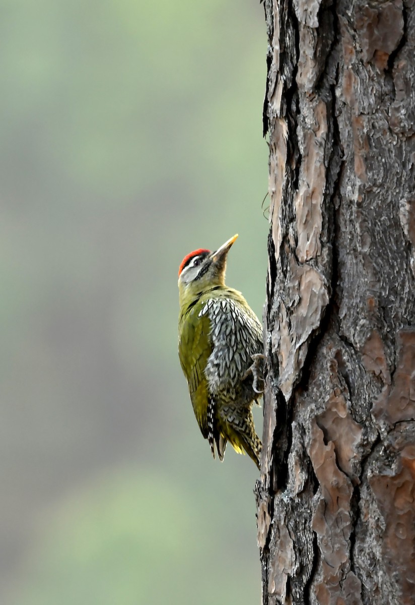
(1) Wider than 5.6 cm? I mean the woodpecker.
A. Yes
B. No
Solution: A
(2) Quick one: depth of the woodpecker?
A. 890 cm
B. 219 cm
C. 108 cm
D. 441 cm
Solution: C
